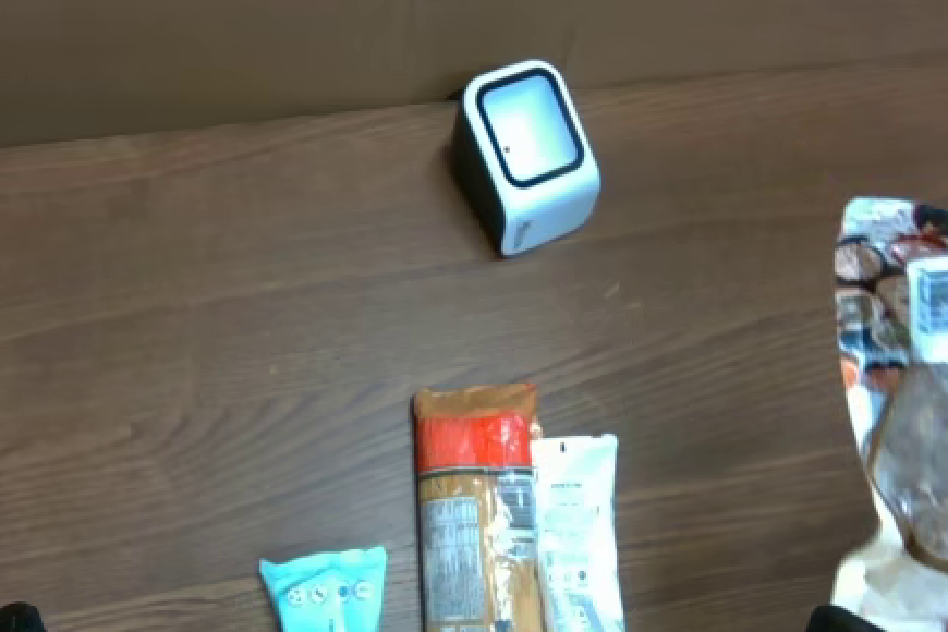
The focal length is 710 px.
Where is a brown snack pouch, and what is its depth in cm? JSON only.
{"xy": [476, 423], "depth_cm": 50.6}
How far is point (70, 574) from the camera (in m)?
0.48
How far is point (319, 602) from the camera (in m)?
0.47
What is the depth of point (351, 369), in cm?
54.8
